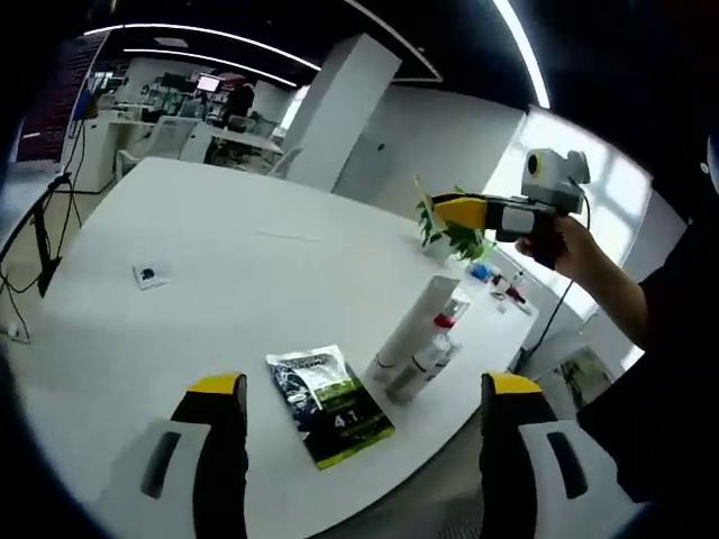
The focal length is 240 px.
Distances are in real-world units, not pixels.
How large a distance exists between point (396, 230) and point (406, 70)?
11.581 feet

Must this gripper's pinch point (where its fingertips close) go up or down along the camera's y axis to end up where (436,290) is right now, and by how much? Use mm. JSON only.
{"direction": "up", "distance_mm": 26}

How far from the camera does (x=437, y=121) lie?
8.801 feet

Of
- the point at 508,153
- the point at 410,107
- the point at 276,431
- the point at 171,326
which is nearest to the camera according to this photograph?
the point at 276,431

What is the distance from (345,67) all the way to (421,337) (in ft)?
10.36

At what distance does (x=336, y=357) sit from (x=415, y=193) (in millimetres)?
2910

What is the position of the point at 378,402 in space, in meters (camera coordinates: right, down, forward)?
(0.019, 0.189, 0.302)

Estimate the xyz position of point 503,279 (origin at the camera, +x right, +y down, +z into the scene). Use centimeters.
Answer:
(83.8, 5.7, 125.8)

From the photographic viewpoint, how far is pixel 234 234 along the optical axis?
489 mm

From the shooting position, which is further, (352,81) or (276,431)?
(352,81)

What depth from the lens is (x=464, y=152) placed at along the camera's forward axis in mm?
2456

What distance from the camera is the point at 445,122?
8.550 feet

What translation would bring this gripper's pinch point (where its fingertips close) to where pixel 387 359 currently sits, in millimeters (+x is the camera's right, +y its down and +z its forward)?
(35, 78, 196)

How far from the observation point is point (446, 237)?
1064 mm

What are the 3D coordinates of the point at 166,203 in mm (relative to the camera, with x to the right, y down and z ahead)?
(-506, -168, 436)

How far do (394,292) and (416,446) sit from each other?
0.41 metres

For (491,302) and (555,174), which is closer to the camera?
(555,174)

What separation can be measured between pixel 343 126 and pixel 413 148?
1010 mm

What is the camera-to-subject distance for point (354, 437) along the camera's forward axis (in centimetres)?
23.6

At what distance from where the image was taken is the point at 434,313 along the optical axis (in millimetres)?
298

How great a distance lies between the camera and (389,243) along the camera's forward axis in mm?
982

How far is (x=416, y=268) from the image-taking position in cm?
86.1

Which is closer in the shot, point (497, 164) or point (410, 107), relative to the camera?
point (497, 164)

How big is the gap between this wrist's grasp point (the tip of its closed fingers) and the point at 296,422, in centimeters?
17.4

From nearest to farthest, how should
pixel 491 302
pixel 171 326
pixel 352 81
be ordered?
1. pixel 171 326
2. pixel 491 302
3. pixel 352 81

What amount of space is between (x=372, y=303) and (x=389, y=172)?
3081 millimetres

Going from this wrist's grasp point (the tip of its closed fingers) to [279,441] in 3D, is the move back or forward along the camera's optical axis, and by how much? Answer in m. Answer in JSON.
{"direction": "forward", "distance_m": 0.070}
